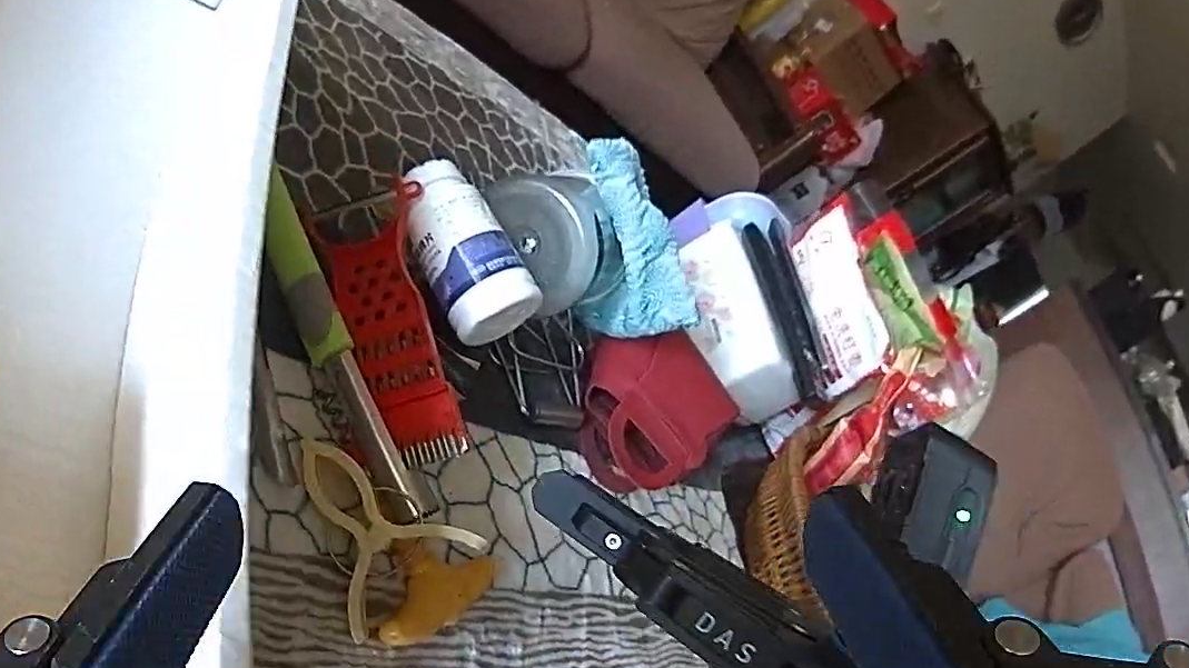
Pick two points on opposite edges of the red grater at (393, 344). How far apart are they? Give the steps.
Physical size: about 11.7 cm
Endpoints: (372, 236), (418, 468)
Size in the image = sqrt((418 - 372)^2 + (468 - 236)^2) = 237 px
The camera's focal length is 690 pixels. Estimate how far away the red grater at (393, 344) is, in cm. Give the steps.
Depth = focal length * physical size / size in the image = 690 * 11.7 / 237 = 34.1 cm
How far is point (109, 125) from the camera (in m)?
0.275
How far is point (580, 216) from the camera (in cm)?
37.3
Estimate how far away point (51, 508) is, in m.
0.183
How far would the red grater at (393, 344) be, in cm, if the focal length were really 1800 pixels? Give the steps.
Depth = focal length * physical size / size in the image = 1800 * 11.7 / 237 = 88.9 cm
